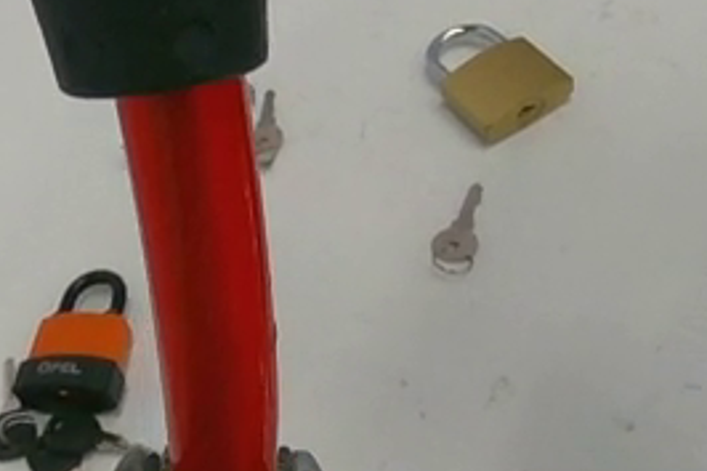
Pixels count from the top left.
<question>I'd like to know the width of the orange padlock @ (78, 360).</question>
<answer>1.7 inches</answer>
<question>Along the viewing direction, how far away is the orange padlock @ (78, 360)?</question>
<answer>17.5 inches</answer>
